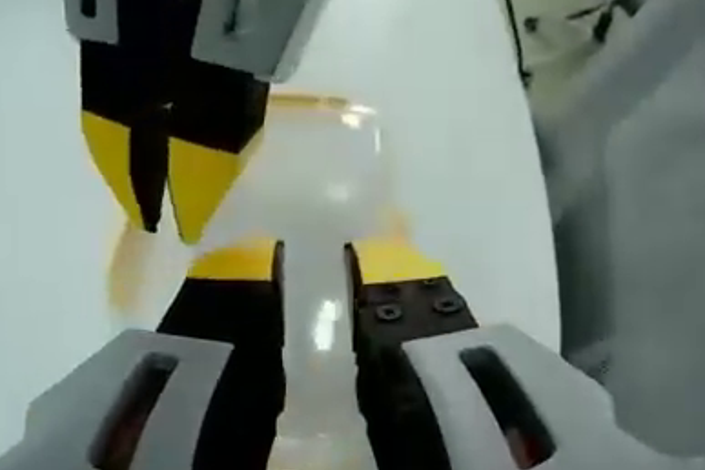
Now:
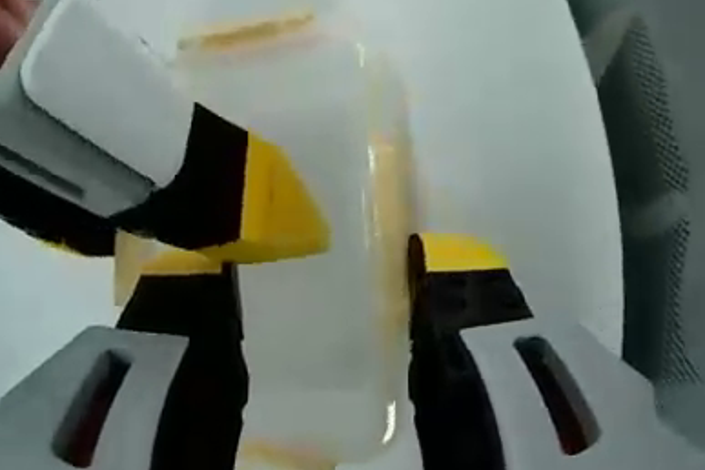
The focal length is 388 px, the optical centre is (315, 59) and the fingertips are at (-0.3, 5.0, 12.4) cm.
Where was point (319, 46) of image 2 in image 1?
[349, 125]
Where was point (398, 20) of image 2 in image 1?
[404, 122]
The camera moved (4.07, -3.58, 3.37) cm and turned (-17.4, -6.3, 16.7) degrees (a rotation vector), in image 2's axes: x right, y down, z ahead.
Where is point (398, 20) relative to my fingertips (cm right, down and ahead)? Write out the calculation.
Match in image 1: (404, 122)
Lens distortion: small
Without the rotation = (404, 122) rotated by (17.4, 6.3, -16.7) degrees = (448, -31)
Parallax in y = -31 - 20 = -51 px
Pixels from centre = -31 - 59 = -90 px
Depth = (focal length × move down - pixels from centre × move ahead) / parallax = (388 × (-3.58) - (-90) × 3.37) / (-51) = (-1389.04 - (-303.3)) / (-51) = -1085.74 / (-51) = 21.3 cm
Right of the camera = (x - centre x) × depth / focal length = (398 - 315) × 21.3 / 388 = 4.6 cm
Down from the camera = (y - centre y) × depth / focal length = (20 - 59) × 21.3 / 388 = -2.1 cm
Offset = (right, down, depth) - fingertips = (4.6, -2.1, 21.3) - (-0.3, 5.0, 12.4) = (4.9, -7.1, 8.9) cm
Would the fingertips close on that exact spot? no
